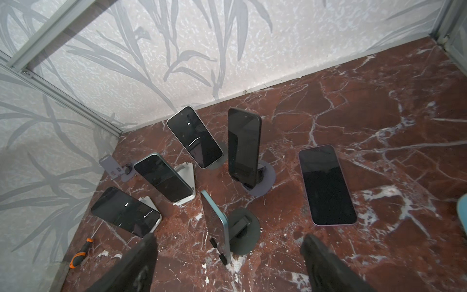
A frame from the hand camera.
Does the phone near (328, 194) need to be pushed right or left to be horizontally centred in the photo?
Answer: left
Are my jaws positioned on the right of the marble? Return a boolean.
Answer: false
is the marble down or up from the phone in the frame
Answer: up
